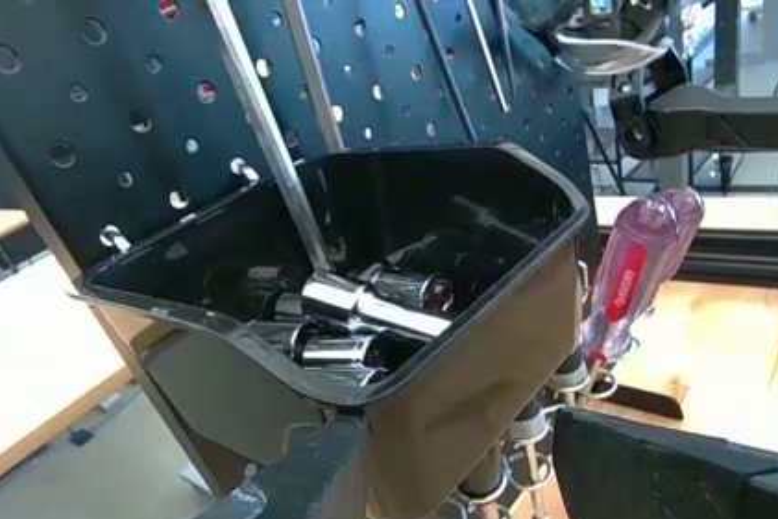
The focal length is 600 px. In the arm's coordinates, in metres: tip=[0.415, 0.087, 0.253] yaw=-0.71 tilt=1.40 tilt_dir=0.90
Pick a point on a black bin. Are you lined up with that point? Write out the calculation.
Black bin: pixel (396, 196)
Spot straight below the gripper: below the image
Gap right in the image ≈ -0.013 m
Gap up in the image ≈ 0.118 m
Image right, in the arm's axes = (cos(yaw), sin(yaw)) = (cos(-0.71), sin(-0.71)) = (0.758, -0.652)
Image up, in the arm's axes = (-sin(yaw), cos(yaw)) = (0.652, 0.758)
Move = gap right * image right + gap up * image up = -0.013 * (0.758, -0.652) + 0.118 * (0.652, 0.758) = (0.067, 0.098) m
Goal = tip + move = (0.415, 0.087) + (0.067, 0.098) = (0.482, 0.185) m
Length of the move = sqrt(0.067^2 + 0.098^2) = 0.119 m
Lined up (within 0.02 m)? 0.119 >= 0.02, so no
